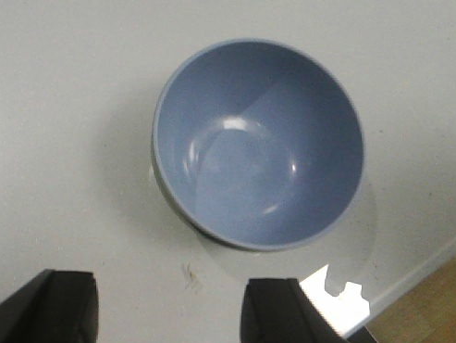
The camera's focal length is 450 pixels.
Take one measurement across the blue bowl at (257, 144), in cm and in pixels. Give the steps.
Actual span ≈ 12.9 cm
Edge pixels: (153, 145), (363, 145)
Span in the image = 363 − 153 = 210 px
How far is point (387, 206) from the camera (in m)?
0.346
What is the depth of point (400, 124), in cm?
35.9
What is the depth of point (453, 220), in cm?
34.8
